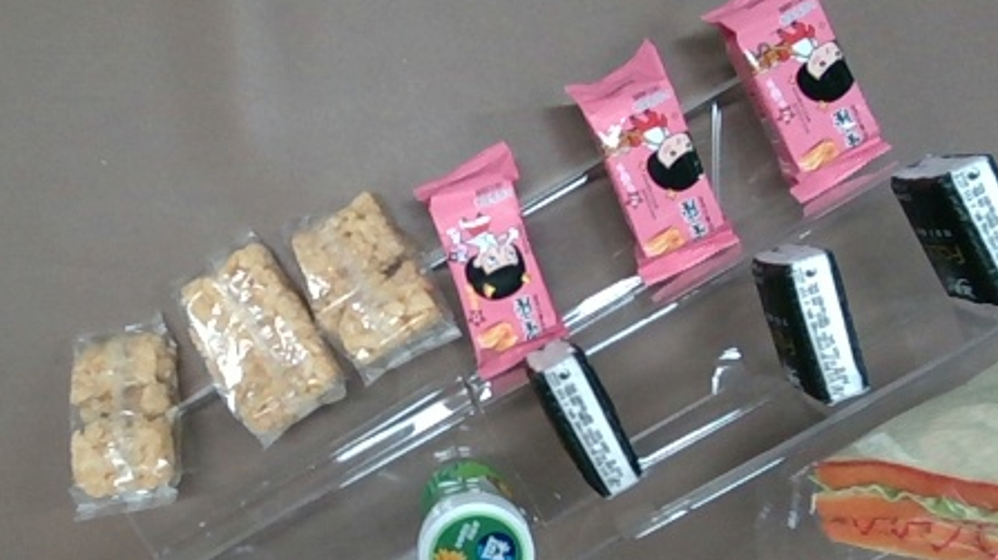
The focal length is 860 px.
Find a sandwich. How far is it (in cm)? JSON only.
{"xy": [990, 478], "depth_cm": 33.0}
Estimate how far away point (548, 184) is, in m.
0.540
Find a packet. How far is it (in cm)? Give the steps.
Pixel: (780, 39)
Edges: (754, 102), (843, 56)
Size in pixels = sqrt((843 - 754)^2 + (102 - 56)^2) = 100 px
Actual size ≈ 5.3 cm
Depth = focal length * actual size / size in pixels = 860 * 5.3 / 100 = 45.6 cm
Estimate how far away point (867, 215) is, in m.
0.528
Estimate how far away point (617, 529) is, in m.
0.570
